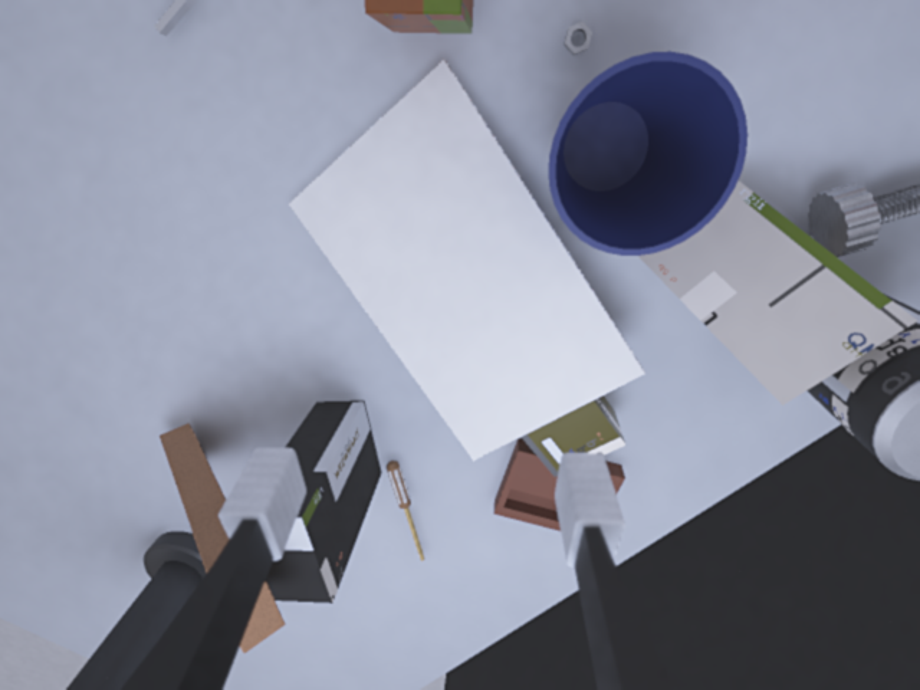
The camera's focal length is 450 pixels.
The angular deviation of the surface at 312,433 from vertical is 0°.
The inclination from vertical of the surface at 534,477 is 90°.
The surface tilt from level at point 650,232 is 83°.
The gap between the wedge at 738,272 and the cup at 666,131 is 1.7cm.
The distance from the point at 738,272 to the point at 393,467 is 29.7cm.
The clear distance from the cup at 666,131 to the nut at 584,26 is 2.4cm.
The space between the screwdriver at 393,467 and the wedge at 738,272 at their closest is 25.8cm.
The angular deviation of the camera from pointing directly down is 28°.
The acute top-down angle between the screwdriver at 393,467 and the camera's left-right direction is 79°.
